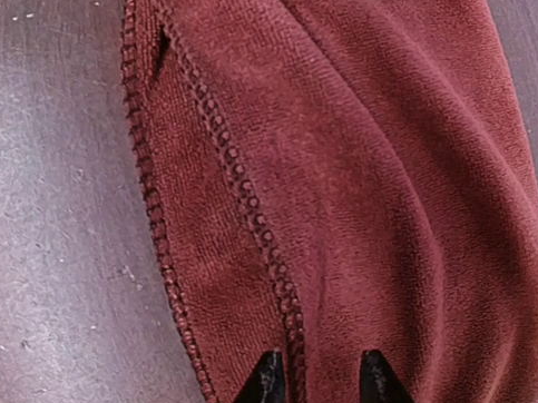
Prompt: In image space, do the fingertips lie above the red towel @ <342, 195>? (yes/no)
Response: no

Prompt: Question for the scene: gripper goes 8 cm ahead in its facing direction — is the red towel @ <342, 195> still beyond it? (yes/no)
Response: no

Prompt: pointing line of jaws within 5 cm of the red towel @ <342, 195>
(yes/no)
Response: yes

